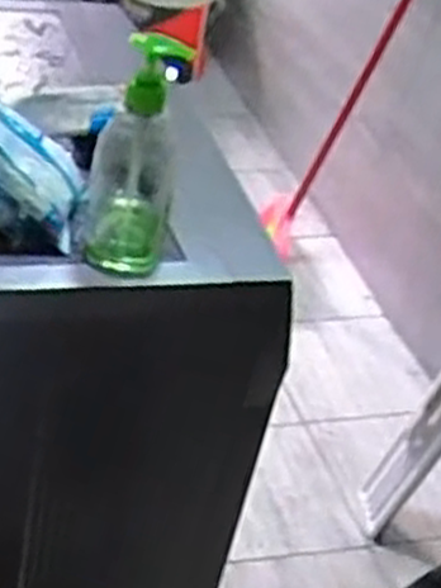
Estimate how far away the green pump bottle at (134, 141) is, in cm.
71.9
